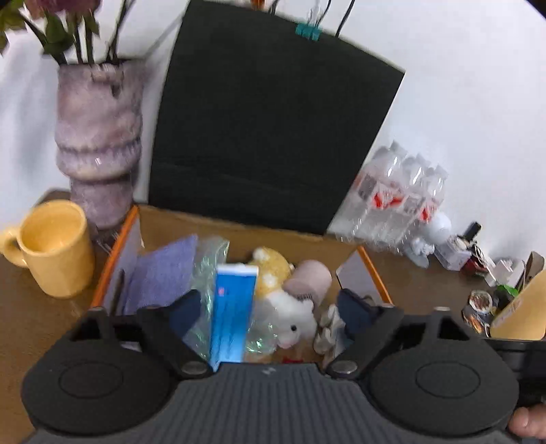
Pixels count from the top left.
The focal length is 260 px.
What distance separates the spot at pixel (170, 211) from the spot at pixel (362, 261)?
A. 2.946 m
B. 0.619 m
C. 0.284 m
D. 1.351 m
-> C. 0.284 m
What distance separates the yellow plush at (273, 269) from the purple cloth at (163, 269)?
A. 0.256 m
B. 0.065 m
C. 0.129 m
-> C. 0.129 m
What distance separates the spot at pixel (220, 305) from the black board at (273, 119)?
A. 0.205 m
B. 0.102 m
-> A. 0.205 m
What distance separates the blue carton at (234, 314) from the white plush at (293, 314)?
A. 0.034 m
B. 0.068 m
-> B. 0.068 m
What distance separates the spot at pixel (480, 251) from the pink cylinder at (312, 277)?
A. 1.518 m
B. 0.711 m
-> B. 0.711 m
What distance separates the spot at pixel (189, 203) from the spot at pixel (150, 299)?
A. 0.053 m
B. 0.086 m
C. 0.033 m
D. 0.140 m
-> D. 0.140 m
